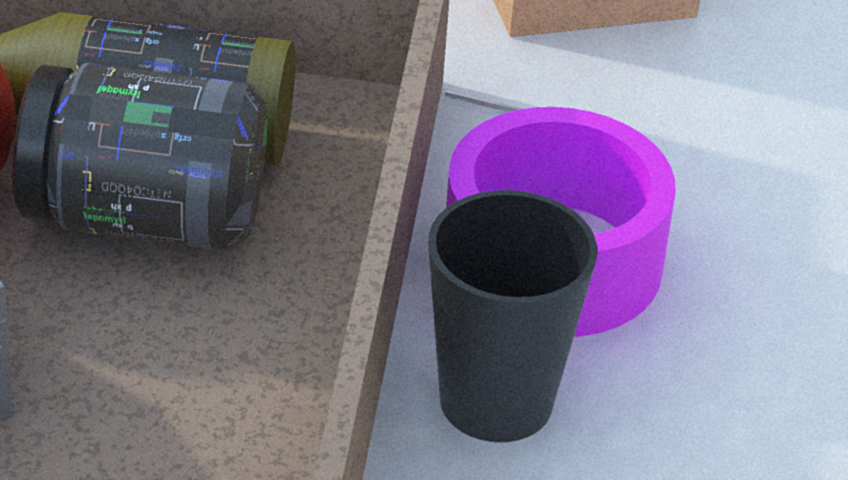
**Please estimate how far the spot at pixel column 815, row 106 lies from the spot at pixel column 9, row 213. (Unit: millimetres) Leave out the unit.**
384

**Which one is more distant from the lens: the jar at pixel column 141, row 154 or the spot at pixel column 815, row 106?**
spot at pixel column 815, row 106

**From this vantage point, how far off is the cup at pixel column 503, row 335, in millimetres? Leave out the unit.**
993

